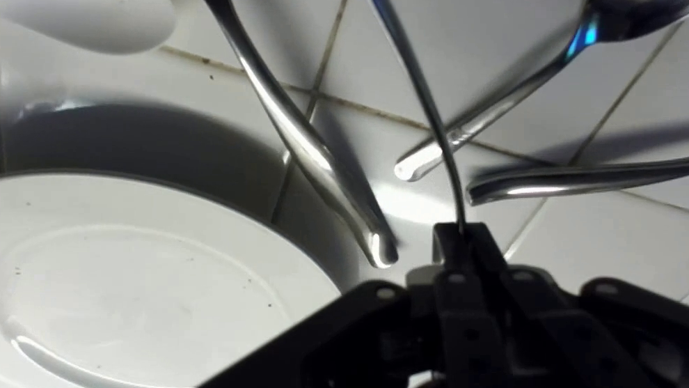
Q1. Is there a thin shaft in this image?
A1. yes

Q2. Where along the depth axis is the spot at pixel (539, 249), counting from the camera in millimetres? Digits only.
A2. 242

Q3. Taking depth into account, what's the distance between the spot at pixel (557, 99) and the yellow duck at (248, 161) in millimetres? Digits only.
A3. not in this picture

